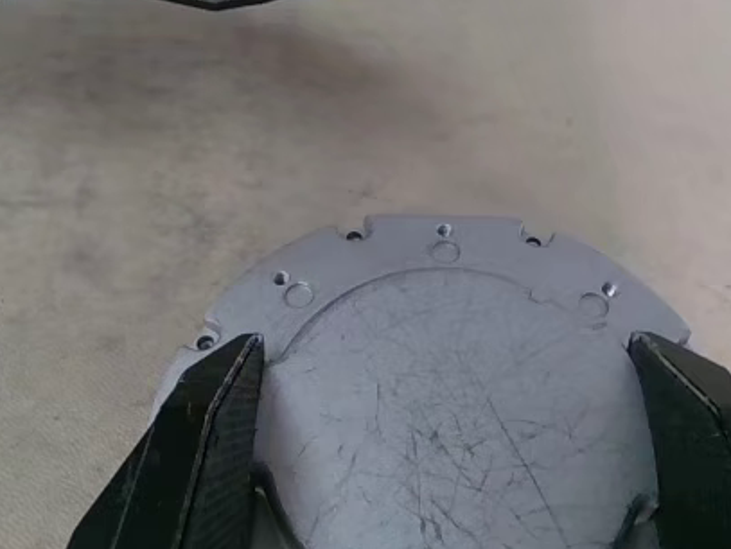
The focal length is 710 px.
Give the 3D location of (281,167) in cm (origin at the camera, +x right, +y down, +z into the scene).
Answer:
(-1.9, -2.4, 15.8)

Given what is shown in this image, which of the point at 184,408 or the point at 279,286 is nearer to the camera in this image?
the point at 184,408

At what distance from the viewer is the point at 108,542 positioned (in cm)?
6.8

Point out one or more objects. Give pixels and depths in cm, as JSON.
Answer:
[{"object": "motor housing", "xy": [449, 436], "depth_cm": 9.6}]

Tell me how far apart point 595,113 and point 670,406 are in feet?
0.321

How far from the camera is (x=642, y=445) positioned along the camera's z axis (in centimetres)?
9.6

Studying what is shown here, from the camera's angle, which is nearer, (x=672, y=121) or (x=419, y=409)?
(x=419, y=409)

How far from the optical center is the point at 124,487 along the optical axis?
0.241 ft

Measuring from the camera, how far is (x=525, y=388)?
101 millimetres

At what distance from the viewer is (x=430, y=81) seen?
0.175 meters

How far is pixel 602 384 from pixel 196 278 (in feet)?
0.260

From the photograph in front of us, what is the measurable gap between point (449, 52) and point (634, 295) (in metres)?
0.094

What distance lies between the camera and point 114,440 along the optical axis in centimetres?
12.2

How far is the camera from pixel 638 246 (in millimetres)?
148

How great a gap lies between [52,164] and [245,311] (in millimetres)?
72

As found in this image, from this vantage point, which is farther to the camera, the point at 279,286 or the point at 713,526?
the point at 279,286

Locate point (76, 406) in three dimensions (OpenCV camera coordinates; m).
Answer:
(-0.051, 0.023, 0.125)

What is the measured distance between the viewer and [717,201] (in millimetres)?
156
